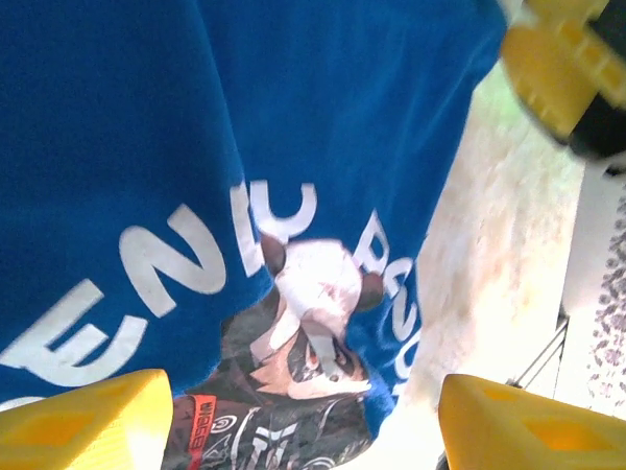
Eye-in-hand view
Question: At which pixel can you see the royal-blue cotton t-shirt, and how far away, in inches? Write 'none' for anything that's not in the picture.
Answer: (x=184, y=125), 4.5 in

Question: How far back from the lens is the spot at (x=136, y=319)?
Answer: Around 4.7 in

Question: What distance is the spot at (x=496, y=430) from the camera at?
Answer: Around 2.7 in

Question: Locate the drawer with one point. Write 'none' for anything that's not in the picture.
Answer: none

